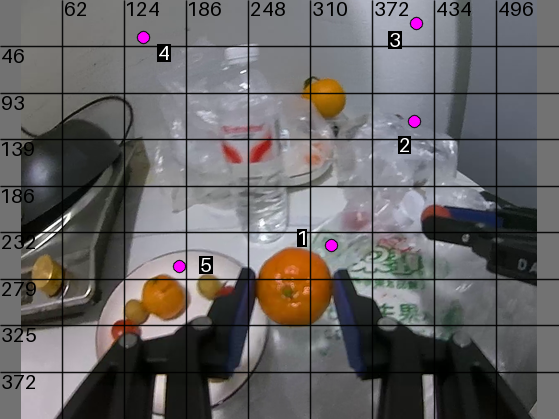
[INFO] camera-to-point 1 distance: 27.5 cm
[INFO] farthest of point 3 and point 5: point 3
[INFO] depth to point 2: 70.8 cm
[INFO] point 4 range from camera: 39.7 cm
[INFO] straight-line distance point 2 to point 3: 33.7 cm
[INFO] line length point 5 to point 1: 17.1 cm
